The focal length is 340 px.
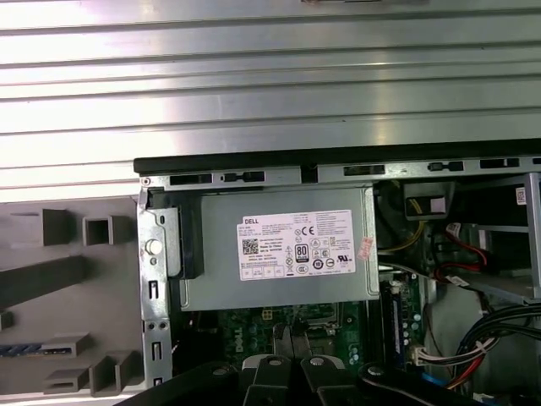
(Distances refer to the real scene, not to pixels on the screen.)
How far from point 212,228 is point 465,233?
239 mm

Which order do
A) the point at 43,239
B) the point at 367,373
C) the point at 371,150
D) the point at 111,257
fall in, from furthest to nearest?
the point at 111,257 → the point at 43,239 → the point at 371,150 → the point at 367,373

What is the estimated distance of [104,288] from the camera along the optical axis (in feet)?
1.221

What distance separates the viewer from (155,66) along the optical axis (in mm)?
387

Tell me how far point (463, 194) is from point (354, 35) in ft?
0.730

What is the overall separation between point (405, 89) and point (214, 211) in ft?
0.969

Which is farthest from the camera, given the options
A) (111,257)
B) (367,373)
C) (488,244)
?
(111,257)

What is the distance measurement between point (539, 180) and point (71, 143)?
444 mm

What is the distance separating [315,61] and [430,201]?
0.237m

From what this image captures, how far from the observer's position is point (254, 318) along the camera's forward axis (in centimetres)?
36.0

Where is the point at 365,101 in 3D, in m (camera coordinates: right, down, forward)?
(0.113, -0.125, 0.391)

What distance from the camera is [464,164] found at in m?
0.219

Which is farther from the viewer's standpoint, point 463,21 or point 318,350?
point 463,21

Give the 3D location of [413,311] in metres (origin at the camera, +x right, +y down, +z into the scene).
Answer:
(0.157, 0.113, 0.363)

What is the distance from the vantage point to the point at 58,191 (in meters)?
0.381

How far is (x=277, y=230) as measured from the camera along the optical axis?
0.736 feet

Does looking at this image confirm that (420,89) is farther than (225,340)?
Yes

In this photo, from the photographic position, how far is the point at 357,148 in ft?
0.712

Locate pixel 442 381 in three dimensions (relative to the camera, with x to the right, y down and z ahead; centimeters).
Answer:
(17.7, 17.8, 33.8)

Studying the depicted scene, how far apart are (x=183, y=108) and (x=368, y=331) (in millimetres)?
324

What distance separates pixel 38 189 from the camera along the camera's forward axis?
381 mm

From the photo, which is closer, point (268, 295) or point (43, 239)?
point (268, 295)

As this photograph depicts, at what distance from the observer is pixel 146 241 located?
209mm
